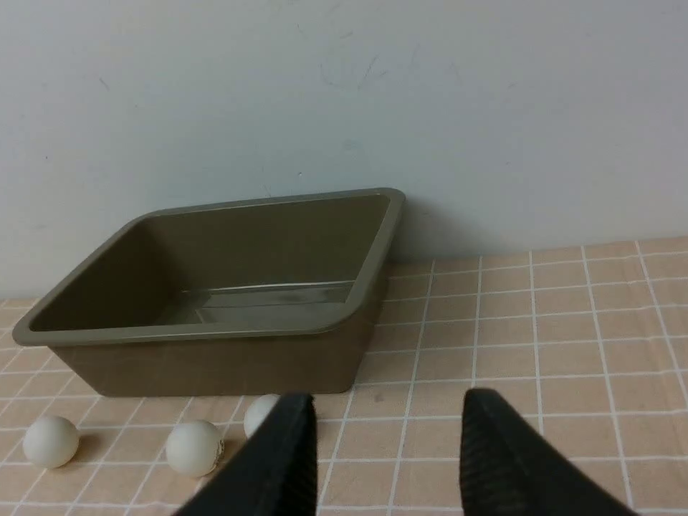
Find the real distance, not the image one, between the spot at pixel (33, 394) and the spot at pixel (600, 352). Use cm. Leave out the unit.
51.1
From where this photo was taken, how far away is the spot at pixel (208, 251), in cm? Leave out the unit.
70.7
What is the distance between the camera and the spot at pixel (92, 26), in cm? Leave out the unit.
62.1
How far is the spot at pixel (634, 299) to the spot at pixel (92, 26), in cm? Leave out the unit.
54.6
